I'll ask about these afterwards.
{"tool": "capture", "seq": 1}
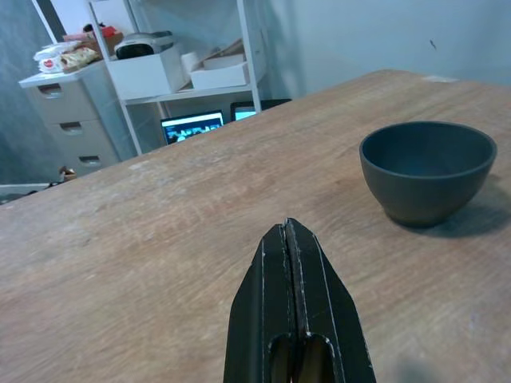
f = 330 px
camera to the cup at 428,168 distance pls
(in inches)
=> Along the camera's viewing axis, the cup at 428,168 is 11.4 inches out.
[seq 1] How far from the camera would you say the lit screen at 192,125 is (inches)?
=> The image puts the lit screen at 192,125 at a depth of 54.3 inches.
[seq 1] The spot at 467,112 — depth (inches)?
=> The spot at 467,112 has a depth from the camera of 16.7 inches.
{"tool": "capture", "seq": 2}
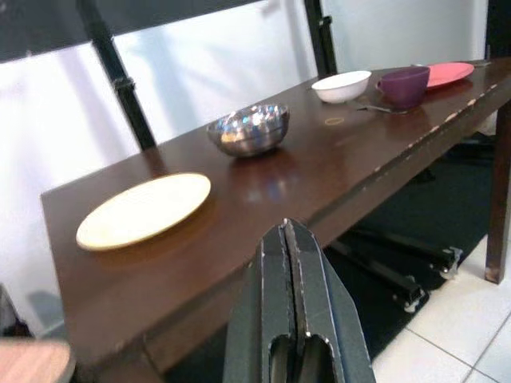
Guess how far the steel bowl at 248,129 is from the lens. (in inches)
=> The distance between the lens and the steel bowl at 248,129 is 22.8 inches.
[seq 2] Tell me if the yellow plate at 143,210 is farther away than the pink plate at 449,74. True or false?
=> false
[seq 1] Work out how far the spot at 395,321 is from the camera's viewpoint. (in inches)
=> The spot at 395,321 is at a depth of 7.9 inches.
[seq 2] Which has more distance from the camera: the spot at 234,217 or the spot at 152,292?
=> Between the spot at 152,292 and the spot at 234,217, the greater distance from the camera belongs to the spot at 234,217.
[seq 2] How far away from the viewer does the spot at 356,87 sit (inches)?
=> The spot at 356,87 appears at a camera distance of 30.8 inches.
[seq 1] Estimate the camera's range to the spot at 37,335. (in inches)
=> The spot at 37,335 sits 9.8 inches from the camera.
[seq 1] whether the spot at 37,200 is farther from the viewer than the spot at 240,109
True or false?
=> false
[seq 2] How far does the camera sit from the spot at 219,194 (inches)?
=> The spot at 219,194 sits 20.0 inches from the camera.
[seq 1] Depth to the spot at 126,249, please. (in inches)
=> The estimated depth of the spot at 126,249 from the camera is 12.6 inches.
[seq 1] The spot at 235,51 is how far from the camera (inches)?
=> Looking through the camera, the spot at 235,51 is about 43.6 inches away.
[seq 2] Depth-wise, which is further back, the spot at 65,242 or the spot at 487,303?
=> Looking at the spot at 65,242 and the spot at 487,303, the one further back is the spot at 487,303.
